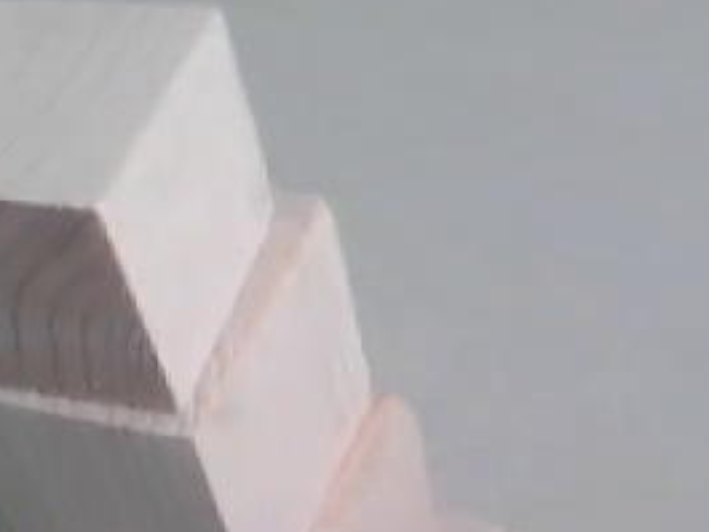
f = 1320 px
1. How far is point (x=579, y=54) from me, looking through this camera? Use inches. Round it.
Approximately 21 in
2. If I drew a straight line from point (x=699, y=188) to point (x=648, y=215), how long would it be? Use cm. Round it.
Approximately 2 cm
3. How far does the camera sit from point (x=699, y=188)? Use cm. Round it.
Approximately 46 cm
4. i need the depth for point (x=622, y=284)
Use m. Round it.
Approximately 0.44 m
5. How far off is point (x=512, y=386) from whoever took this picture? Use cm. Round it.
Approximately 41 cm
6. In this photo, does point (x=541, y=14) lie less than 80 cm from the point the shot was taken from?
Yes
